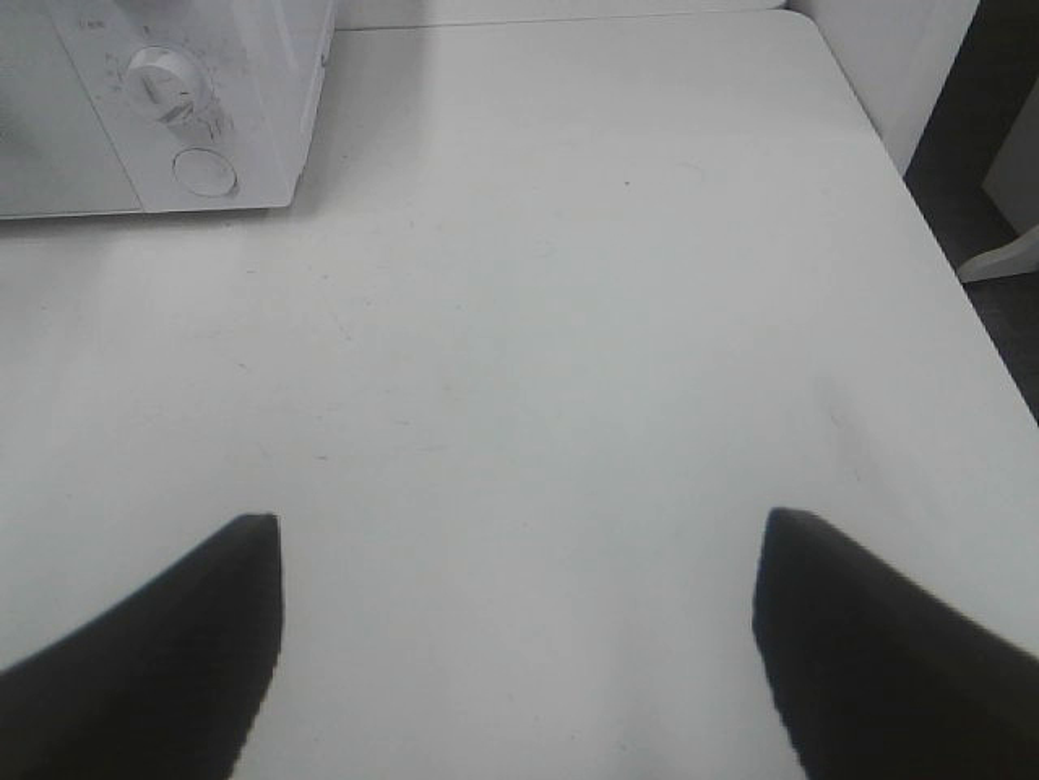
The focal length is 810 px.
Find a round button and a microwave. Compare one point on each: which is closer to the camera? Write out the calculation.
Round button: at (203, 171), depth ≈ 48.9 cm
Microwave: at (153, 106), depth ≈ 43.7 cm
Comparison: 43.7 < 48.9
Answer: microwave
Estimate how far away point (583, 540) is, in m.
0.376
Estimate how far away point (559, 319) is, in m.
0.468
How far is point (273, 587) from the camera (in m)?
0.114
